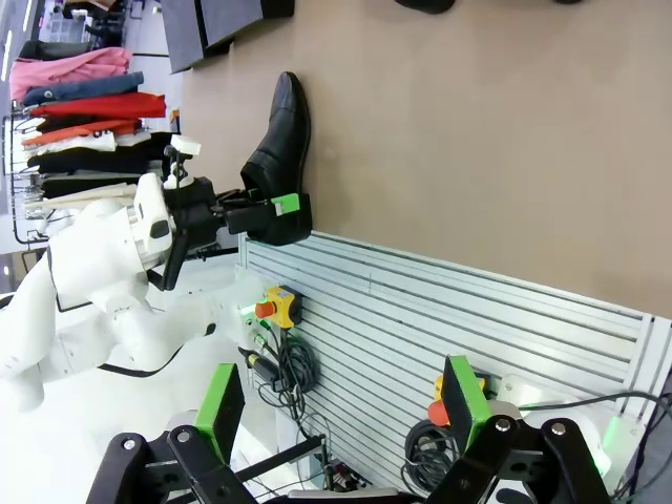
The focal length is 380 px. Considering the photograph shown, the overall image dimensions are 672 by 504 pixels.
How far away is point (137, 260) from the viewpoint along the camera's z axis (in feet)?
1.40

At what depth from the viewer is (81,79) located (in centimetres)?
154.1

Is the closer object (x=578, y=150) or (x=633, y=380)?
(x=578, y=150)

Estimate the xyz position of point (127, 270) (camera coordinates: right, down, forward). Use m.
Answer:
(-0.262, 0.013, 0.430)

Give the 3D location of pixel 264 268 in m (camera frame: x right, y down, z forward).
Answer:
(-0.192, 0.022, 1.008)

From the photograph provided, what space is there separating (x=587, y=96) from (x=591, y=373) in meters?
0.36

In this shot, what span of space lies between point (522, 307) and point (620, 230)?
9.40 inches

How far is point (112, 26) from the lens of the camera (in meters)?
4.30

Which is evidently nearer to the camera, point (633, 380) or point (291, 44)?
point (633, 380)

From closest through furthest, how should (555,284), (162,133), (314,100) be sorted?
(555,284) → (314,100) → (162,133)

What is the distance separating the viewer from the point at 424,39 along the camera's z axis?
0.39 meters

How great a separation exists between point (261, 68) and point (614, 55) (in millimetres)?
583

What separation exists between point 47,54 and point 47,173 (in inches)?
38.78

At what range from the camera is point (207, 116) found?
32.79 inches

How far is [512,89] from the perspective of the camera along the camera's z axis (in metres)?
0.33

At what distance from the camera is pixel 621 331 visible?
385mm

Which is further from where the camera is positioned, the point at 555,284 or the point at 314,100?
the point at 314,100

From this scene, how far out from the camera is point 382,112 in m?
0.46

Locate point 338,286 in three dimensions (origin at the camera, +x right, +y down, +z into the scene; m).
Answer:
(0.005, 0.054, 0.793)

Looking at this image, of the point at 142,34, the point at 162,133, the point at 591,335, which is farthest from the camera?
the point at 142,34

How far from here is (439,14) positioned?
1.197 feet

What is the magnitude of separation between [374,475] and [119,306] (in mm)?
698

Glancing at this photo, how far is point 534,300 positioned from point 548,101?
28.2 centimetres
